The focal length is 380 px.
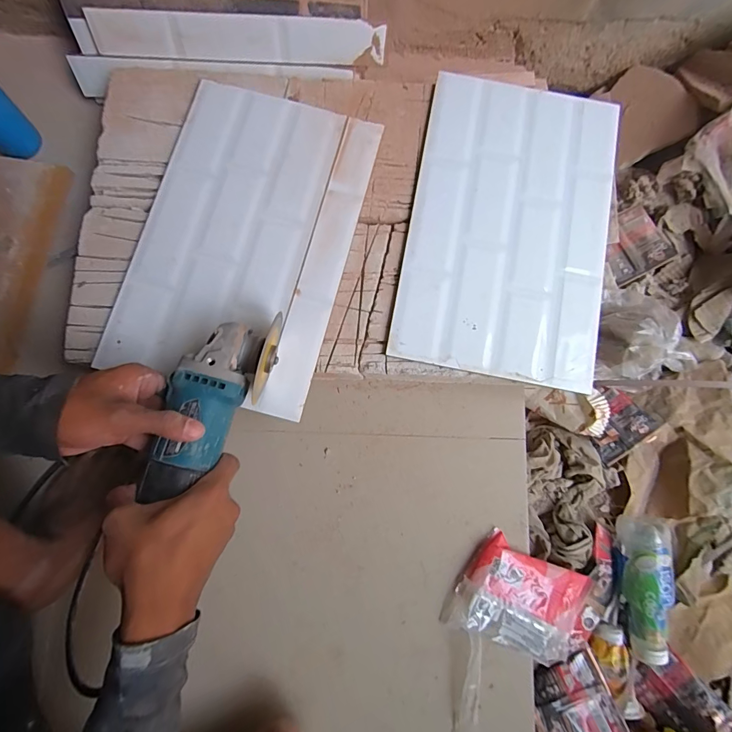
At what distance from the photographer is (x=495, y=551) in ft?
1.575

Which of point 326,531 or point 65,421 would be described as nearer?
point 65,421

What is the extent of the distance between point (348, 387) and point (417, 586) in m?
0.275

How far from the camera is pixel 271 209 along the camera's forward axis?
459 millimetres

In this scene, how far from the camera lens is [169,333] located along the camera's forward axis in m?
0.440

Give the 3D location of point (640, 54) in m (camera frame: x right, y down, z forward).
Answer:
(0.424, -0.481, 0.585)

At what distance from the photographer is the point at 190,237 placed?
45.5 centimetres

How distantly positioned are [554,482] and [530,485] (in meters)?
0.043

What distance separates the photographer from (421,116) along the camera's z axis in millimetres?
503

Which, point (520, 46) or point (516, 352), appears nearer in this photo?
point (516, 352)

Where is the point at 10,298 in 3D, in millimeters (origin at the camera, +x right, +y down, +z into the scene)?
(-479, -90, 511)

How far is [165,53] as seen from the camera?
0.505 m

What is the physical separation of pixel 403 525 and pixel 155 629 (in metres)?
0.307

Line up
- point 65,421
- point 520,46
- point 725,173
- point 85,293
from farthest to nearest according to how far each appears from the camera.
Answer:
point 520,46
point 725,173
point 85,293
point 65,421

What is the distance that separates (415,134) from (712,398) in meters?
0.546

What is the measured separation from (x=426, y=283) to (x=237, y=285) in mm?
228

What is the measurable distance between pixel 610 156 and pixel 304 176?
39.7 cm

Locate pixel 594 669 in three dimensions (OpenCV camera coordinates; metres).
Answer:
(0.309, 0.411, 0.514)

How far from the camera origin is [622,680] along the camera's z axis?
50.7 cm

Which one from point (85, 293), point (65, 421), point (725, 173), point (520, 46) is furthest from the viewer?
point (520, 46)

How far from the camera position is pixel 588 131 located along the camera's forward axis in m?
0.496

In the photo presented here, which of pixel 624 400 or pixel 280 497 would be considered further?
pixel 624 400

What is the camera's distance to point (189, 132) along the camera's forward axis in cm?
47.7
